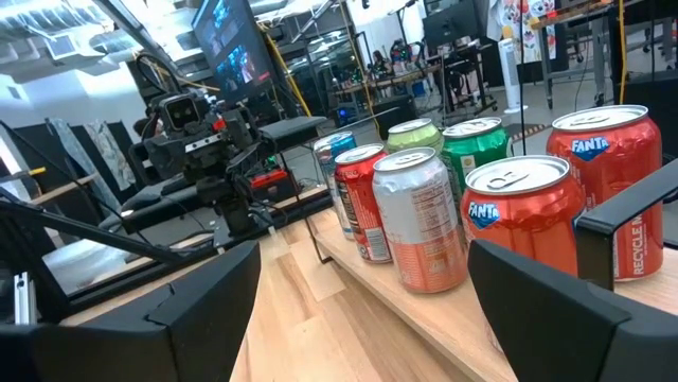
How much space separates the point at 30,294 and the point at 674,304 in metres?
0.84

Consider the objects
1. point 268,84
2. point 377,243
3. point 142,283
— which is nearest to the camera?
point 377,243

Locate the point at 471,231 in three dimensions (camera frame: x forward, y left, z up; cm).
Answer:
(19.0, -7.5, -2.2)

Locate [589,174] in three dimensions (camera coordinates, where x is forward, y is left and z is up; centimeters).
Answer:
(22.3, -16.6, 1.2)

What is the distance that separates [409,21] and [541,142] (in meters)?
2.87

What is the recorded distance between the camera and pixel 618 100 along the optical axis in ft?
8.83

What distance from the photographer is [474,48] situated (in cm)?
448.2

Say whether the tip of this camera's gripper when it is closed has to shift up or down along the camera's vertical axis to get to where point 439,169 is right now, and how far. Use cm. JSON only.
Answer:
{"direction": "up", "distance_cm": 3.7}

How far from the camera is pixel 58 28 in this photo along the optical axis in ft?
12.47

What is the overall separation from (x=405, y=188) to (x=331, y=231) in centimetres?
25.2

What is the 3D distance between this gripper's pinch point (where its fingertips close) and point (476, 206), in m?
0.10

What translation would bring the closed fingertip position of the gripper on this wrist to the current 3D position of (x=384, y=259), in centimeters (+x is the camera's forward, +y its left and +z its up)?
(27.0, -4.0, -5.6)

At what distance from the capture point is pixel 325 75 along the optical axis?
5098 mm

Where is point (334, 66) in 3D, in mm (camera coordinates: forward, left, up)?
(5094, 62, 1877)

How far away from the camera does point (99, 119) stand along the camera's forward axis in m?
4.50

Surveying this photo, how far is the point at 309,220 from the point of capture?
71.0cm

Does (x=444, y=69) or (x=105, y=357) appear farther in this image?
(x=444, y=69)

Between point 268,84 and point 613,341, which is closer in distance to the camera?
point 613,341

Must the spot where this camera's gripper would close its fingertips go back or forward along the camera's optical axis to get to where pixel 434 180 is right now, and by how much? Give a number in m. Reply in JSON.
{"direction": "forward", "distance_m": 0.169}

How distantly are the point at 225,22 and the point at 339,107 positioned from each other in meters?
4.05

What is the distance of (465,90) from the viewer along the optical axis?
487.7 cm

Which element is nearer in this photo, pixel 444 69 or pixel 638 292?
pixel 638 292

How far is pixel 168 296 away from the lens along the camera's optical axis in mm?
67

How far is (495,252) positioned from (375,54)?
541.6 cm

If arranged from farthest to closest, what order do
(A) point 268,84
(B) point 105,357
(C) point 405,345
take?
(A) point 268,84, (C) point 405,345, (B) point 105,357

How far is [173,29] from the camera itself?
166.19 inches

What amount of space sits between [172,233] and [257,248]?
40.12 inches
